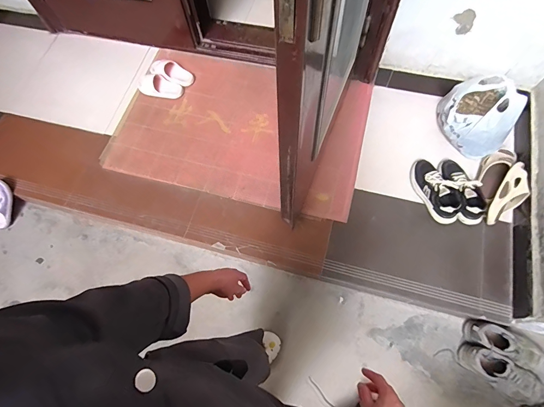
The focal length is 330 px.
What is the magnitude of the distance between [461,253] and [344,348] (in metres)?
0.623

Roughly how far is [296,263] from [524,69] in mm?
1262

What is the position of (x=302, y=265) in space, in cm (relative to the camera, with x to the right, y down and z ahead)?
(12.8, 27.0, 143.5)

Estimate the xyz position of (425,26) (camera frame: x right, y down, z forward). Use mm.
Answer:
(626, -721, 1350)

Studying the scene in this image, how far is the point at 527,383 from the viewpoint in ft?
3.951

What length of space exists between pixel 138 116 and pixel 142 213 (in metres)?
0.551

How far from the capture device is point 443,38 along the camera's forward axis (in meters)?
1.379

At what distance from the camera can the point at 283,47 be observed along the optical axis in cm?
56.6

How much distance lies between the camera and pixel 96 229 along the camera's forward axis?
1.569 meters

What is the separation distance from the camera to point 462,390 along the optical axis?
1.309 meters

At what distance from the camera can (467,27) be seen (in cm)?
131.4

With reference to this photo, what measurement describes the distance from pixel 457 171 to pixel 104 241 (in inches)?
64.28

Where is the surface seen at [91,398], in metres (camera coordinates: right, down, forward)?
(-0.112, 0.121, 0.203)

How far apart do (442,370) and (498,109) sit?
1.043 metres

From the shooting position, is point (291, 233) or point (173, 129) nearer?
point (291, 233)

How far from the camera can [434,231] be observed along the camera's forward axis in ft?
4.682

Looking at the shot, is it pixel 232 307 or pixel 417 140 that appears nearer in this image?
pixel 232 307

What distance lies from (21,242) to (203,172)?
935 mm

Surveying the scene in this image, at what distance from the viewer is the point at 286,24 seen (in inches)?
20.40

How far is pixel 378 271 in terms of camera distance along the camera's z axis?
145.7cm

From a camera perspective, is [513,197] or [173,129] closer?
[513,197]
